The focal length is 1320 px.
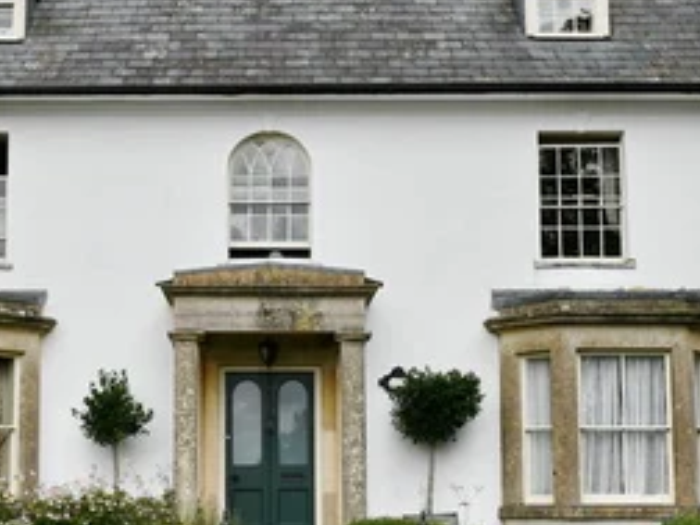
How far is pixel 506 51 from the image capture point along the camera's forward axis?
18738mm

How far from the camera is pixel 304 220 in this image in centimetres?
1778

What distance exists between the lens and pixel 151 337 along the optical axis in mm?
17103

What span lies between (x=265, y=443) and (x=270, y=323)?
6.65 feet

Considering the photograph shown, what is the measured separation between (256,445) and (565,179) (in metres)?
5.52

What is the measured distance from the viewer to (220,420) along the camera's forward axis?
1764 centimetres

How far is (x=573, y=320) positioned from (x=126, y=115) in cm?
651

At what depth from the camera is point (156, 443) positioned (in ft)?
55.2

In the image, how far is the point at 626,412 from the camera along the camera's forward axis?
17.0m

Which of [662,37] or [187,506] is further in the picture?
[662,37]

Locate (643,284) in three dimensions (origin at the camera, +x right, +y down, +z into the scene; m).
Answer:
(3.85, 0.30, 17.67)

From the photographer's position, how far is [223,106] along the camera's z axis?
17.8 meters

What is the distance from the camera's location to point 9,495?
16.2m

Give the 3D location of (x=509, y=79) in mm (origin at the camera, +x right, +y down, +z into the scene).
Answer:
(2130, -2458, 17970)

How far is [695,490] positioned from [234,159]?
7.32m

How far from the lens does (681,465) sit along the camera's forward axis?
16661 millimetres

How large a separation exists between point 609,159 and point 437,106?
2.47 metres

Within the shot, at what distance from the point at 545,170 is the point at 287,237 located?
3641 mm

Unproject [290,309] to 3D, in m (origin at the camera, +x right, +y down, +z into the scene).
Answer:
(-0.76, 0.60, 16.58)
